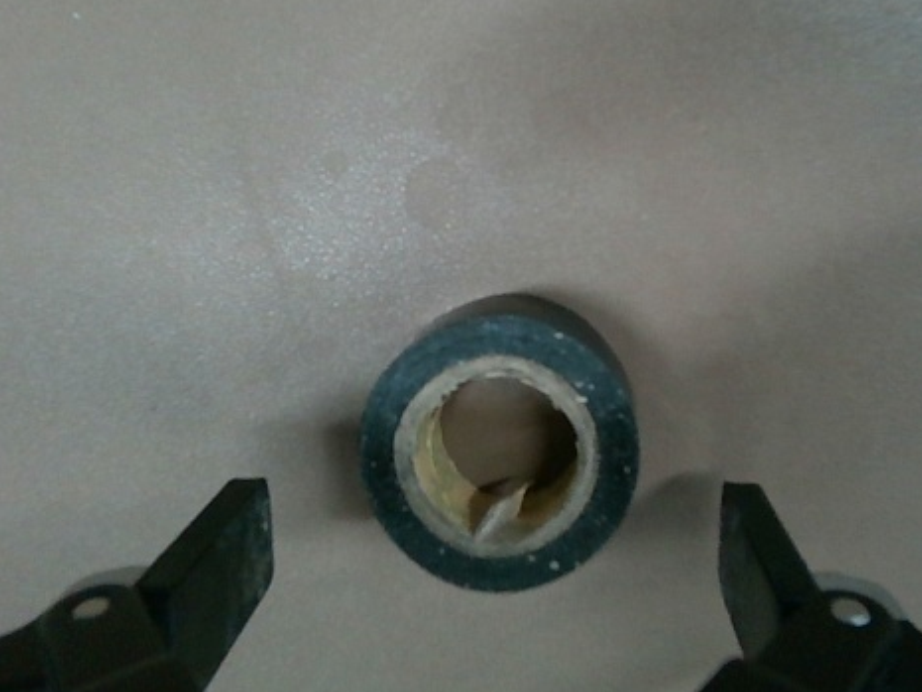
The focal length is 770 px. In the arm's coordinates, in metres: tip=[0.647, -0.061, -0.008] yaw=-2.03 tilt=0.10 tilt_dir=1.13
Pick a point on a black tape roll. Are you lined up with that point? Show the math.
Black tape roll: pixel (500, 441)
Spot straight below the gripper: (495, 533)
Offset right in the picture ~ 0.003 m
Offset up in the picture ~ 0.024 m
Picture right, in the arm's axes = (cos(yaw), sin(yaw)) = (cos(-2.03), sin(-2.03)) = (-0.443, -0.896)
Picture up, in the arm's axes = (-sin(yaw), cos(yaw)) = (0.896, -0.443)
Move = offset right * picture right + offset up * picture up = 0.003 * (-0.443, -0.896) + 0.024 * (0.896, -0.443) = (0.020, -0.013) m
New position = tip + move = (0.647, -0.061) + (0.020, -0.013) = (0.667, -0.074) m
Length of the move = sqrt(0.020**2 + (-0.013)**2) = 0.024 m
Lined up (within 0.02 m)? 0.024 >= 0.02, so no
